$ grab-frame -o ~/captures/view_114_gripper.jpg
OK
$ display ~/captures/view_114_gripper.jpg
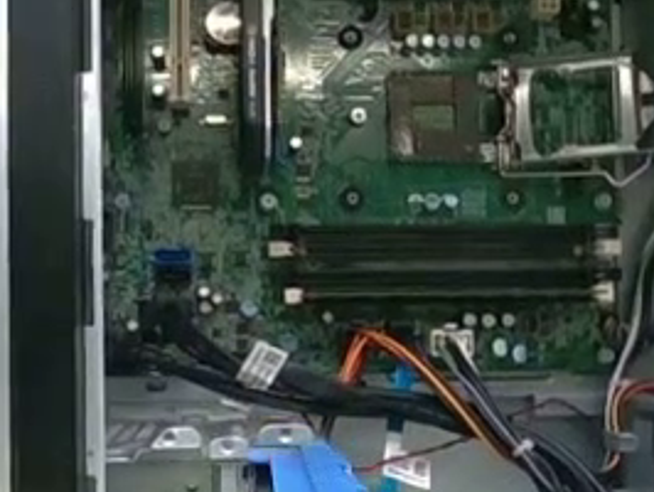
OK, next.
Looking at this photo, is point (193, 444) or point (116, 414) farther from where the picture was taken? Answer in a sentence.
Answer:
Ranking point (193, 444) and point (116, 414) by depth, the farther comes out as point (116, 414).
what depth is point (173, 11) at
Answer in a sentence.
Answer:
The image puts point (173, 11) at a depth of 0.438 meters.
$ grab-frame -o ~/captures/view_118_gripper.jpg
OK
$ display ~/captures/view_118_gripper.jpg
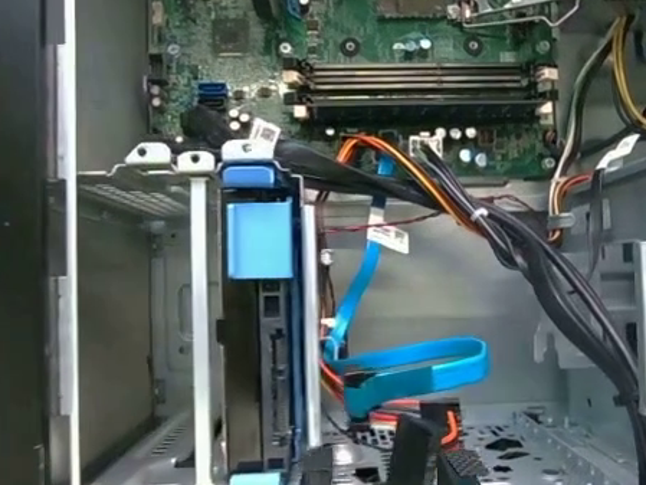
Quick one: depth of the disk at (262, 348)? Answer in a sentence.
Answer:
From the look of it, the disk at (262, 348) is 0.201 meters from the camera.
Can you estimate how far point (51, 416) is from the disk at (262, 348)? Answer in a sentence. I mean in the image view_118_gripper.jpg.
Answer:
The distance of the disk at (262, 348) from point (51, 416) is about 0.070 meters.
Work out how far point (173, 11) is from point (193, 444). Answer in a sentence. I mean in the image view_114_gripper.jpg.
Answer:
The straight-line distance between point (173, 11) and point (193, 444) is 0.221 meters.
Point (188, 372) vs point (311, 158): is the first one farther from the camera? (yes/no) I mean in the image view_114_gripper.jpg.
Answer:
no
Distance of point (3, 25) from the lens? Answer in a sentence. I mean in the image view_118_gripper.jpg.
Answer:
Seen from the camera, point (3, 25) lies at a depth of 0.186 meters.
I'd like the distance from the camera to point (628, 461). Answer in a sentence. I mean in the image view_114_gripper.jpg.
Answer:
From where the picture was taken, point (628, 461) is about 0.433 meters away.
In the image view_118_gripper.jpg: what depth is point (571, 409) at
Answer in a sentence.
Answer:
The distance from the camera to point (571, 409) is 0.330 meters.
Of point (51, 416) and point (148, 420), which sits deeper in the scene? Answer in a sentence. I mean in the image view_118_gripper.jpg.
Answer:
Looking at point (51, 416) and point (148, 420), the one further back is point (148, 420).
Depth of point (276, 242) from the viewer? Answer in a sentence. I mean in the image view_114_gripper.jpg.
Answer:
Point (276, 242) is at a depth of 0.428 meters.
